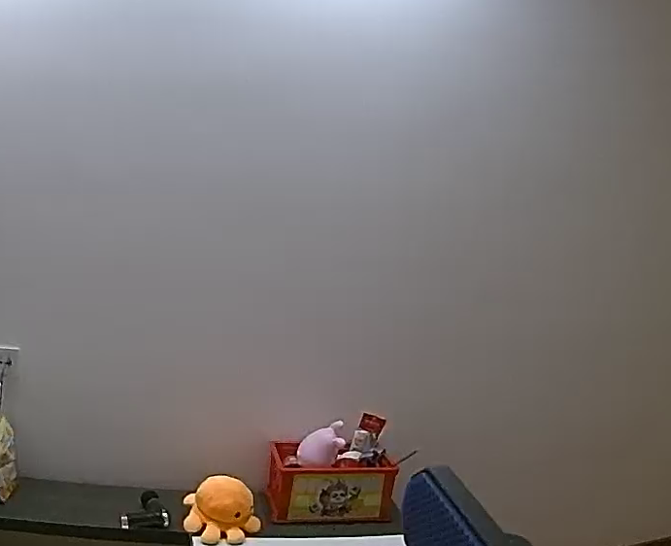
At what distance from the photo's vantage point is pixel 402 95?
1.718 m

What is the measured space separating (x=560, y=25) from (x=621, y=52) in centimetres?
29.6

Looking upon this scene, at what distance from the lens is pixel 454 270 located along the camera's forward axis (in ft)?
5.836

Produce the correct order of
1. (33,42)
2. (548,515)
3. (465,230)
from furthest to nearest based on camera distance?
(548,515)
(465,230)
(33,42)

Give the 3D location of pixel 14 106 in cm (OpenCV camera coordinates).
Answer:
(-85.2, -47.5, 142.7)

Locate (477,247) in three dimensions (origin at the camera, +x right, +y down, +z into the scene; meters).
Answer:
(0.438, -0.079, 1.797)

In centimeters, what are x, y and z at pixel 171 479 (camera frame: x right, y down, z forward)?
(-44.4, 58.7, 158.2)

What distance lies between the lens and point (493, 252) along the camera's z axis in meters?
1.813

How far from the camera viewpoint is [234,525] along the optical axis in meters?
1.340

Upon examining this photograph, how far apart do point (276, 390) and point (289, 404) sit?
0.194 ft

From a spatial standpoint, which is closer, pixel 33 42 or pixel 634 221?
pixel 33 42

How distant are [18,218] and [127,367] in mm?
510

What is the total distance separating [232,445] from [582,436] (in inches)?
48.41

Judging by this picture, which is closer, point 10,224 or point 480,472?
point 10,224

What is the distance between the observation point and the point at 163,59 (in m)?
1.532

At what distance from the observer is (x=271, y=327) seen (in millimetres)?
1637

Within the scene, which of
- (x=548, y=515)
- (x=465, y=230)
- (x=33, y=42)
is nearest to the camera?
(x=33, y=42)

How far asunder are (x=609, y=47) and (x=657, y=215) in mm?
610

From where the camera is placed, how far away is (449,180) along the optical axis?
176.4 centimetres

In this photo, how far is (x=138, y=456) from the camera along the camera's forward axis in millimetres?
1554

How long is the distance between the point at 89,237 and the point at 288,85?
0.695m

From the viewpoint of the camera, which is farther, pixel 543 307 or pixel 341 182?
pixel 543 307

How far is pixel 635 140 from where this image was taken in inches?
77.50
